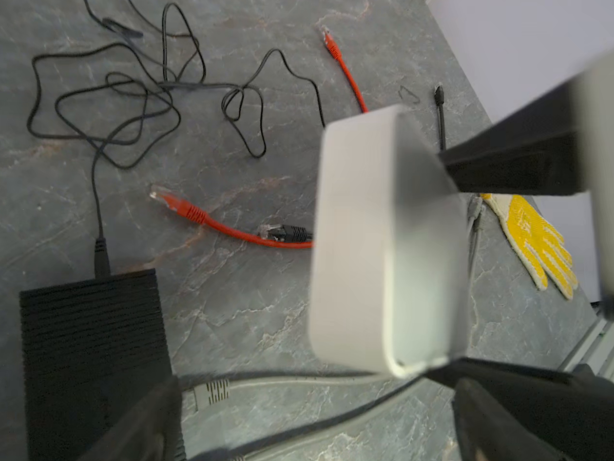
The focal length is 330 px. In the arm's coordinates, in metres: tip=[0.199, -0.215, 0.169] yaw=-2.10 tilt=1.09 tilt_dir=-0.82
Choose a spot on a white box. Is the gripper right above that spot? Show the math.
White box: at (382, 241)
Going straight down, the gripper lands at: (188, 423)
Gap right in the picture ≈ -0.001 m
Gap up in the picture ≈ 0.031 m
Picture right, in the arm's axes = (cos(yaw), sin(yaw)) = (cos(-2.10), sin(-2.10)) = (-0.505, -0.863)
Picture up, in the arm's axes = (-sin(yaw), cos(yaw)) = (0.863, -0.505)
Move = gap right × picture right + gap up × picture up = -0.001 × (-0.505, -0.863) + 0.031 × (0.863, -0.505) = (0.027, -0.015) m
Target = tip + move = (0.199, -0.215) + (0.027, -0.015) = (0.226, -0.230) m
Length of the move = √(0.027² + (-0.015)²) = 0.031 m
Lined up (within 0.02 m)? 0.031 ≥ 0.02, so no
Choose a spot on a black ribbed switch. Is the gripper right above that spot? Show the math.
Black ribbed switch: at (89, 333)
Going straight down, the gripper lands at: (188, 423)
Gap right in the picture ≈ -0.065 m
Gap up in the picture ≈ 0.038 m
Picture right, in the arm's axes = (cos(yaw), sin(yaw)) = (cos(-2.10), sin(-2.10)) = (-0.505, -0.863)
Picture up, in the arm's axes = (-sin(yaw), cos(yaw)) = (0.863, -0.505)
Move = gap right × picture right + gap up × picture up = -0.065 × (-0.505, -0.863) + 0.038 × (0.863, -0.505) = (0.066, 0.037) m
Target = tip + move = (0.199, -0.215) + (0.066, 0.037) = (0.265, -0.178) m
Length of the move = √(0.066² + 0.037²) = 0.076 m
Lined up (within 0.02 m)? 0.076 ≥ 0.02, so no
